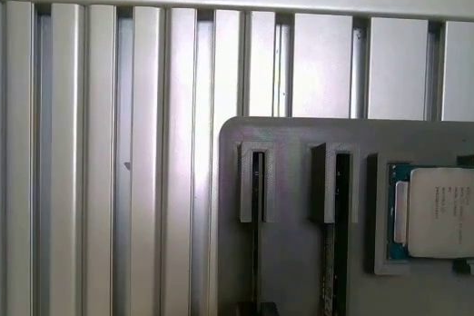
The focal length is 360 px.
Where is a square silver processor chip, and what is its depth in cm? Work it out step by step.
Pixel: (446, 216)
Opposite edges: (445, 258), (448, 168)
Size in the image = √((448 - 445)² + (258 - 168)²) = 90 px
True size ≈ 4.2 cm
Distance from the camera = focal length × true size / size in the image = 360 × 4.2 / 90 = 16.8 cm
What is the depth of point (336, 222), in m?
0.157
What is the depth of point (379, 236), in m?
0.167
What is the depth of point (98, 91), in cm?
17.9
